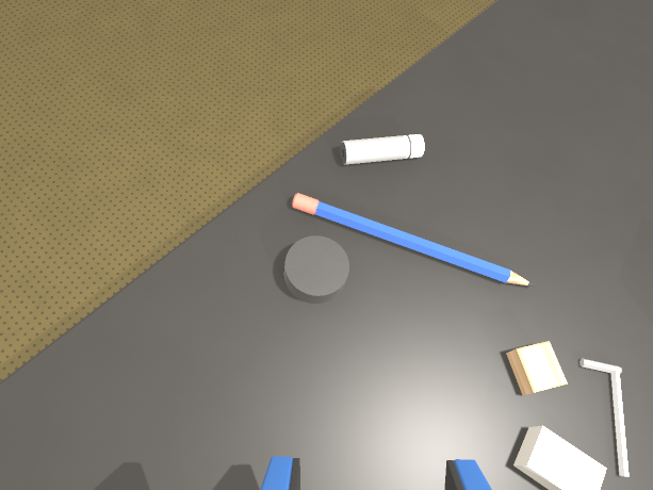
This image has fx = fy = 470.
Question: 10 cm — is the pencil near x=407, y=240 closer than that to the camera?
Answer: Nope.

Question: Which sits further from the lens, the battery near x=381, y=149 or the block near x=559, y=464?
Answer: battery

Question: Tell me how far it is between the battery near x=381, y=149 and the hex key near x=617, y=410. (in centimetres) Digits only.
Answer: 18.8

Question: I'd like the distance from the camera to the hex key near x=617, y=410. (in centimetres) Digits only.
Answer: 24.1

